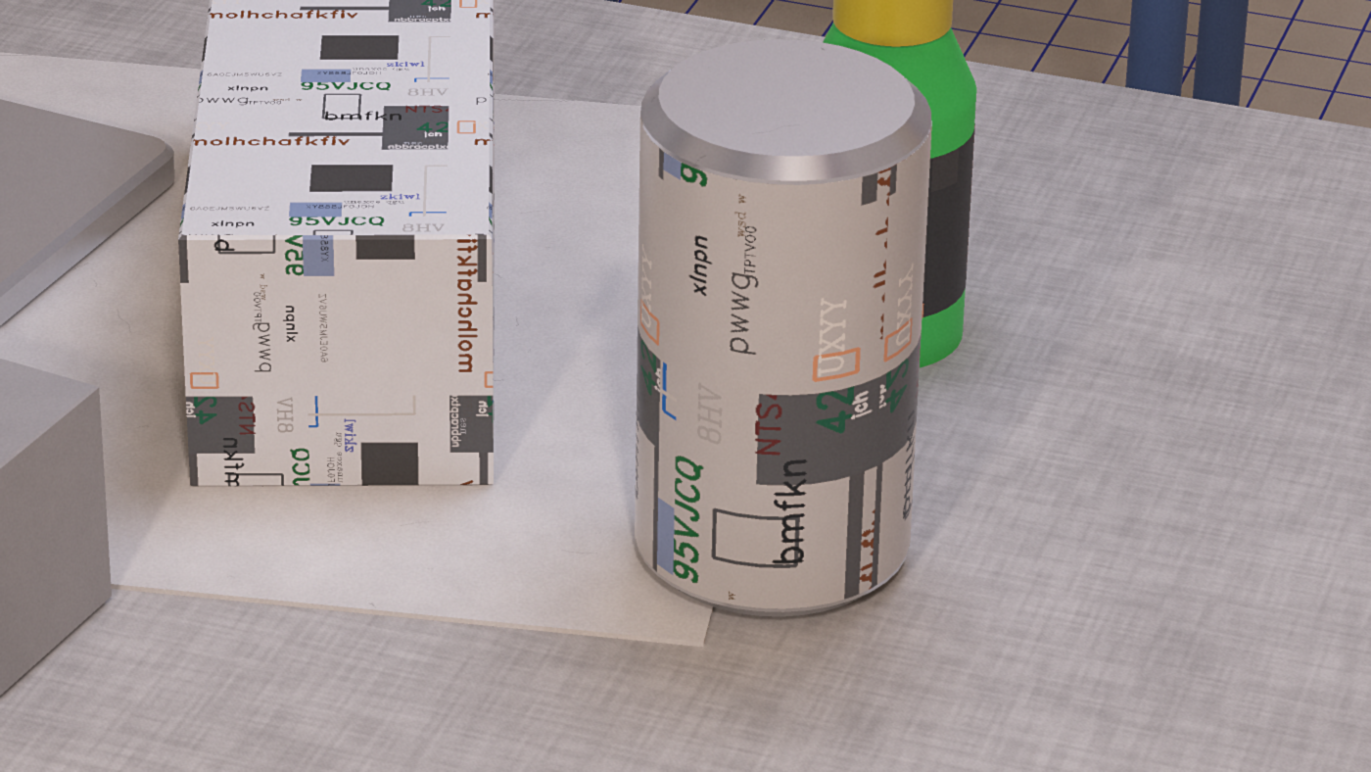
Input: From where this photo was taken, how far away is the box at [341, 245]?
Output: 104 cm
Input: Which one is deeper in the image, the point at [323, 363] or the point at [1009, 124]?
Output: the point at [1009, 124]
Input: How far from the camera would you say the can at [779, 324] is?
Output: 98 cm
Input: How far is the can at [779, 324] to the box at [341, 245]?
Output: 12 cm
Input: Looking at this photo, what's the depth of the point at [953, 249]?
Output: 112 cm
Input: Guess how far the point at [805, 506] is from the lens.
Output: 101 cm
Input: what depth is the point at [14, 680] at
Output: 100 cm
